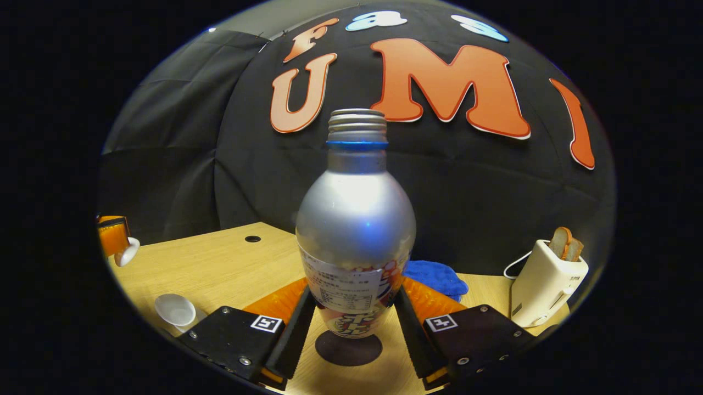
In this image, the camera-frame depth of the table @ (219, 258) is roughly 12.8 in.
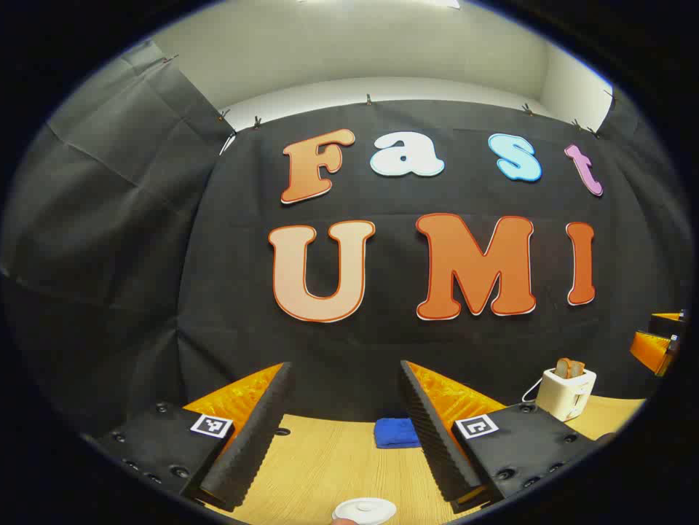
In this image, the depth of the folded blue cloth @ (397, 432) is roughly 18.1 in.
